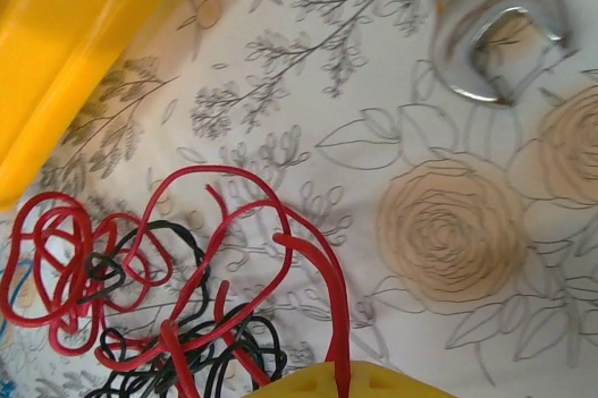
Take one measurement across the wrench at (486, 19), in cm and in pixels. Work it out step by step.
Physical size: about 2.8 cm
Edges: (435, 28), (566, 7)
Size in pixels = sqrt((566 - 435)^2 + (28 - 7)^2) = 133 px
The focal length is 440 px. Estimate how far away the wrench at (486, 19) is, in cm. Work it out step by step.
Depth = focal length * physical size / size in pixels = 440 * 2.8 / 133 = 9.3 cm
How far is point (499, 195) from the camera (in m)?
0.108
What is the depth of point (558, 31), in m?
0.092
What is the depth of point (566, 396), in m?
0.106
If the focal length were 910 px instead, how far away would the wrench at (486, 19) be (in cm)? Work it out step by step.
Depth = focal length * physical size / size in pixels = 910 * 2.8 / 133 = 19.2 cm
